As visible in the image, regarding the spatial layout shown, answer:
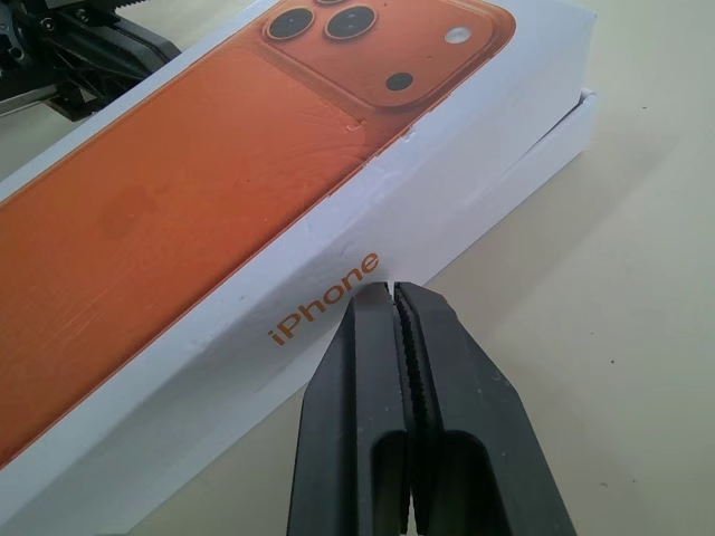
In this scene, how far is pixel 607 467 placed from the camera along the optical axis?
96 millimetres

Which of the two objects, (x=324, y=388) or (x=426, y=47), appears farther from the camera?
(x=426, y=47)

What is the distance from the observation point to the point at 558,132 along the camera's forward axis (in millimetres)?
114

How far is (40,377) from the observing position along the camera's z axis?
8.7 centimetres

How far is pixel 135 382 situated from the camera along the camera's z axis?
0.267 feet

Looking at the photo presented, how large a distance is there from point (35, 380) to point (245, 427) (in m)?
0.046

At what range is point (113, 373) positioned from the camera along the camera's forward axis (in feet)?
0.272

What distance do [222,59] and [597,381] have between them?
131mm

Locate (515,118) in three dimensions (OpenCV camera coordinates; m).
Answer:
(0.038, -0.035, 0.103)

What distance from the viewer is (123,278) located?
0.094 metres

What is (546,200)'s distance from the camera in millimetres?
132

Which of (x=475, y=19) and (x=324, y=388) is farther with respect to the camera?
(x=475, y=19)

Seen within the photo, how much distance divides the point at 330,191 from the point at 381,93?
29 millimetres

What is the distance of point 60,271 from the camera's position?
0.100m

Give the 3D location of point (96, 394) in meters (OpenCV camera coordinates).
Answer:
(-0.048, 0.024, 0.082)

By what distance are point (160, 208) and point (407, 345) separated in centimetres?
6.5

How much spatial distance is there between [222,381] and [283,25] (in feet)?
0.331

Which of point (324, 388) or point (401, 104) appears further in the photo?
point (401, 104)

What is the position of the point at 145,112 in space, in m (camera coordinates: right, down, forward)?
(-0.058, -0.044, 0.123)

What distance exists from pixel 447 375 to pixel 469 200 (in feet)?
0.186

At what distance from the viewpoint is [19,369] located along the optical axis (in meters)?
0.090
